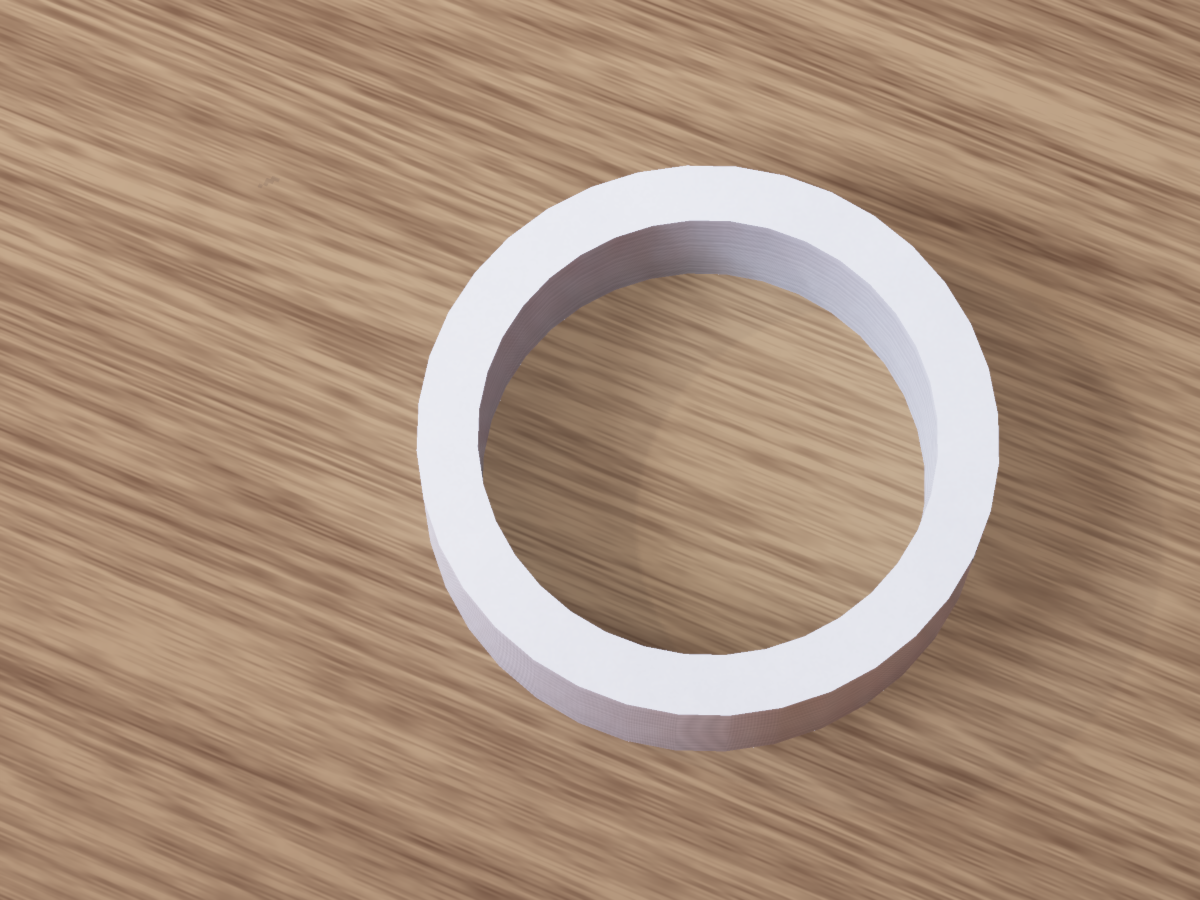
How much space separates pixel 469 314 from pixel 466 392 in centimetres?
1.4

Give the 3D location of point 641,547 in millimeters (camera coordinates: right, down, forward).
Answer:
(7, 17, 577)

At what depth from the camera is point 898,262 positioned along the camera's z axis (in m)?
0.568

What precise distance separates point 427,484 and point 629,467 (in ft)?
0.140

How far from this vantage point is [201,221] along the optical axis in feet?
1.958

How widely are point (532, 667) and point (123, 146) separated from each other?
126mm

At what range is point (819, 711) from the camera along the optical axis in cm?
55.5

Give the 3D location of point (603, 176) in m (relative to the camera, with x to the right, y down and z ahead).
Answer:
(0.001, -0.048, 0.600)

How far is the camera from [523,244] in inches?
22.42

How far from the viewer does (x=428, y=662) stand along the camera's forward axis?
1.873 ft

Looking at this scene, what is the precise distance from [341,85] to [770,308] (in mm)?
87

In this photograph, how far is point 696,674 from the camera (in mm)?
545

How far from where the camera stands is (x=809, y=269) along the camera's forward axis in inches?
22.82

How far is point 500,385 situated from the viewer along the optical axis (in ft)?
1.904

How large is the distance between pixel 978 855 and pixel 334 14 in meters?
0.189

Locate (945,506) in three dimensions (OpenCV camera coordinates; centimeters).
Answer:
(5.7, 0.9, 55.4)

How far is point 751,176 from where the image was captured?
574 mm

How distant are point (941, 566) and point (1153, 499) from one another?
0.164 feet
